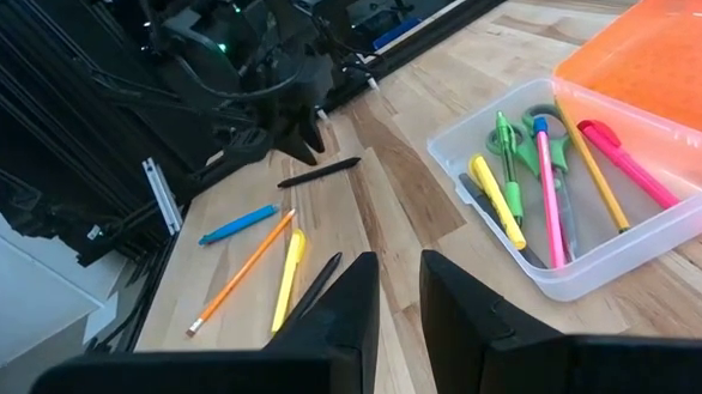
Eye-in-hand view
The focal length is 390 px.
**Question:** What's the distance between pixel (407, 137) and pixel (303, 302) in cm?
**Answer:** 25.1

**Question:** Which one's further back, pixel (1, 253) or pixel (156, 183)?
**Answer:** pixel (1, 253)

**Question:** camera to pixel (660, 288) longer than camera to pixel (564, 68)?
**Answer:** nope

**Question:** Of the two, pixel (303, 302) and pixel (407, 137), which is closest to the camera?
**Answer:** pixel (303, 302)

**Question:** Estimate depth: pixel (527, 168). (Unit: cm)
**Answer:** 32.6

